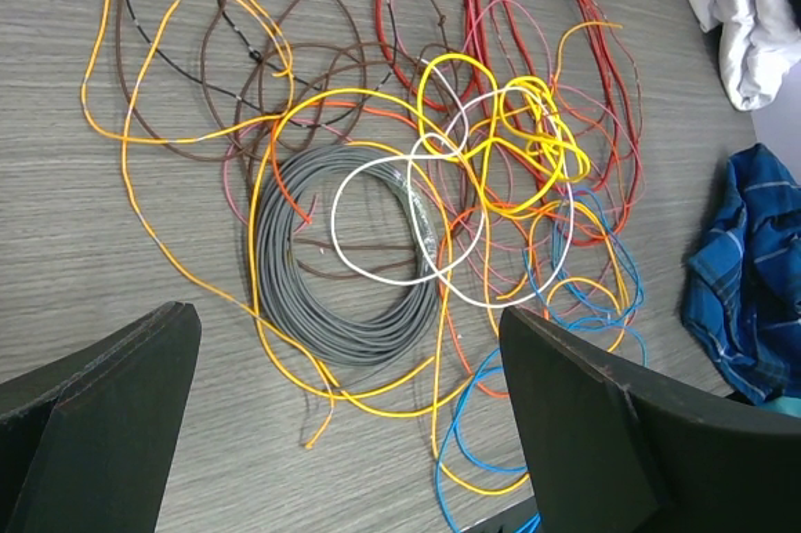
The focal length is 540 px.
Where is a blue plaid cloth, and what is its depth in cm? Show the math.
Position in the image: (740, 312)
Edges: (741, 152), (741, 391)
Span in the image = 391 − 152 = 239 px
Actual span ≈ 24.0 cm
Depth = focal length × actual span / span in the image = 540 × 24.0 / 239 = 54.2 cm
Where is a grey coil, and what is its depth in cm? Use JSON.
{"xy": [341, 341], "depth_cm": 28.1}
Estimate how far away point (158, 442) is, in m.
0.120
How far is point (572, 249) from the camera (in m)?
0.408
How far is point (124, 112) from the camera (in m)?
0.253
